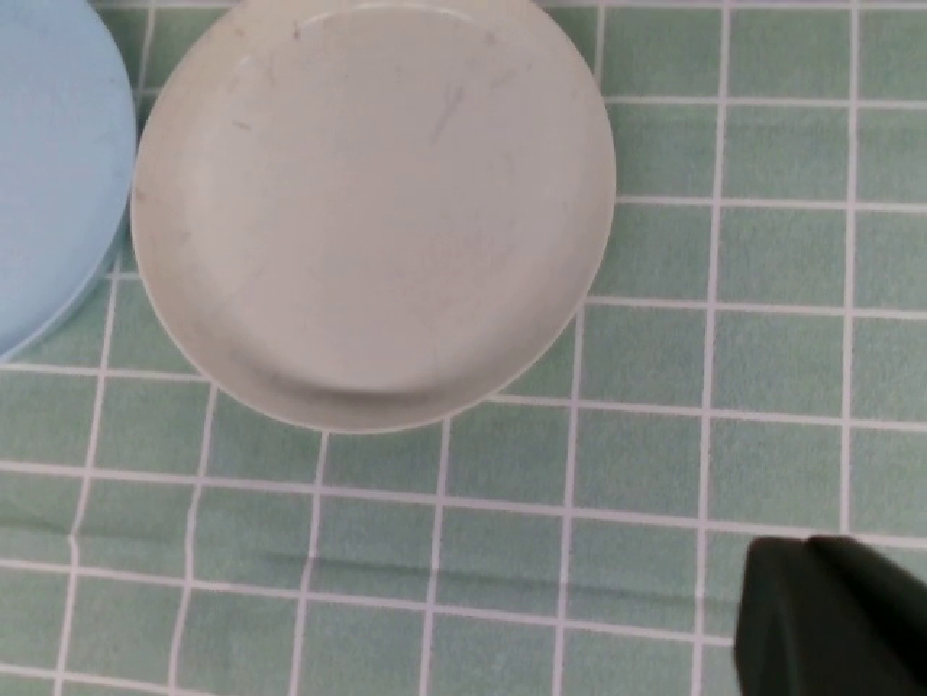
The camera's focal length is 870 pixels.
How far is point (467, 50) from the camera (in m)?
0.366
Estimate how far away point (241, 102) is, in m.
0.375
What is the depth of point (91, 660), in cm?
35.2
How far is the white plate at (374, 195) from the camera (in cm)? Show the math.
True span ≈ 19.2 cm
Edge pixels: (132, 216), (611, 216)
Apparent span = 611 - 132 = 479 px
Depth = focal length × true span / apparent span = 870 × 19.2 / 479 = 34.9 cm
